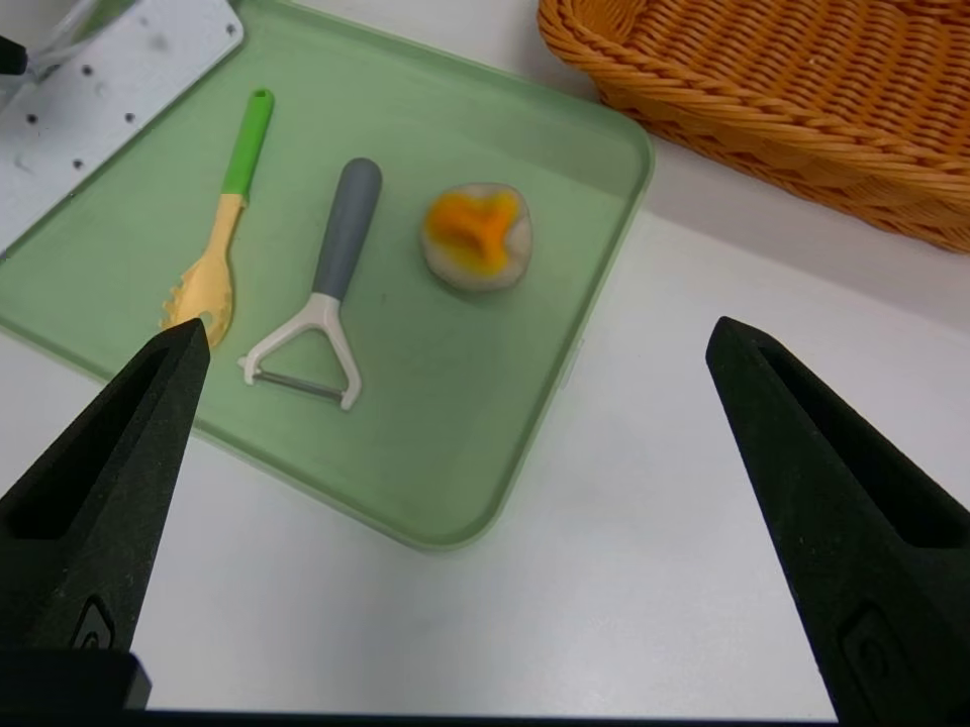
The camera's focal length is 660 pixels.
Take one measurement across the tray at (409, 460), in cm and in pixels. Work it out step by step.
Physical size ≈ 27.2 cm
Opposite edges: (202, 434), (408, 43)
Size in pixels = √((408 - 202)² + (434 - 43)²) = 442 px
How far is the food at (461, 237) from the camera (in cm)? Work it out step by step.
Physical size ≈ 5.8 cm
Opposite edges: (421, 237), (531, 237)
Size in pixels = 531 - 421 = 110 px
Depth = focal length × physical size / size in pixels = 660 × 5.8 / 110 = 34.8 cm
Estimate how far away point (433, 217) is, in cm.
34.5
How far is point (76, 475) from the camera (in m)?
0.084
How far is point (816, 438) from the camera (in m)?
0.084
